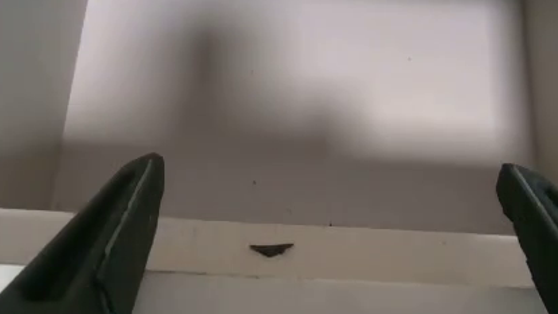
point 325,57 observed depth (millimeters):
336
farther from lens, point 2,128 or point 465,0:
point 465,0
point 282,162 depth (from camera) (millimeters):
314
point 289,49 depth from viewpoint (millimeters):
337
